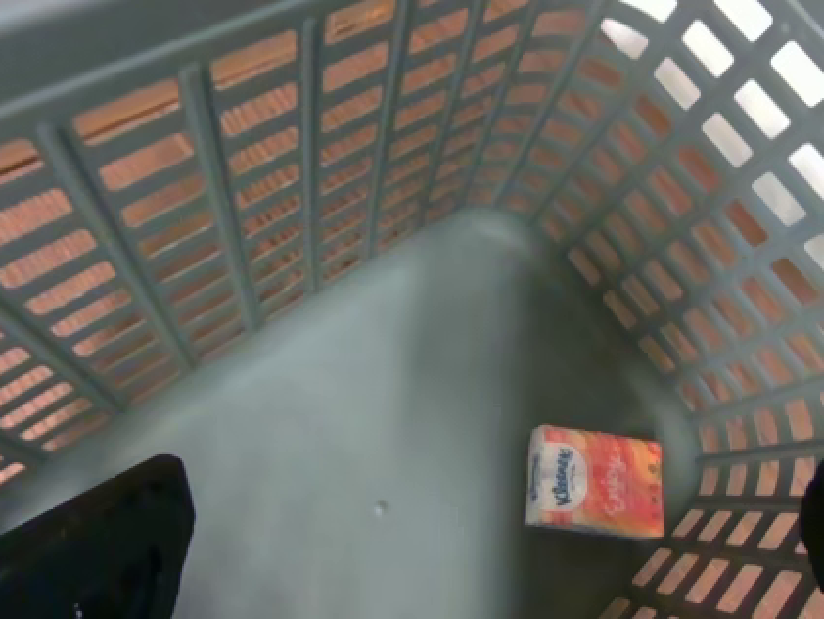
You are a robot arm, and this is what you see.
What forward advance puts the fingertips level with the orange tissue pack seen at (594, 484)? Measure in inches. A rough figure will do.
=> The orange tissue pack seen at (594, 484) is 7 inches ahead.
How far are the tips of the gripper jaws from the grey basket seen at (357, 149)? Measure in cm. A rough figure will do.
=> approx 19 centimetres
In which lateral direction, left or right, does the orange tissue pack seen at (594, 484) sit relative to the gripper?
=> It's right for the orange tissue pack seen at (594, 484).
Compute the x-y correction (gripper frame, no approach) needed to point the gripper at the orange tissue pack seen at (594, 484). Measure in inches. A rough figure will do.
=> The alignment correction needed for the orange tissue pack seen at (594, 484) in the end effector's frame is 2 inches right and 7 inches down.
